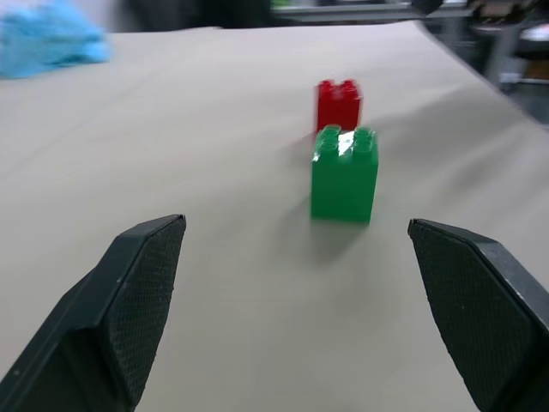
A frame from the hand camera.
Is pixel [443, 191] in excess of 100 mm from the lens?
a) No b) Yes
b) Yes
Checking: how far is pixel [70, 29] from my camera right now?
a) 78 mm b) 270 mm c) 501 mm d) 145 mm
c) 501 mm
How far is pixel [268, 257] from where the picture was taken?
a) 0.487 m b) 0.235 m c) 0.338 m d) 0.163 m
d) 0.163 m
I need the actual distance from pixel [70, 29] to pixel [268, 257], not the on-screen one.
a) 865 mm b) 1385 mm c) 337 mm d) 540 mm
d) 540 mm
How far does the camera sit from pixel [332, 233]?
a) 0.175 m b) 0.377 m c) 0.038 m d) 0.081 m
a) 0.175 m
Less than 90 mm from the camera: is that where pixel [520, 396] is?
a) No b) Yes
b) Yes
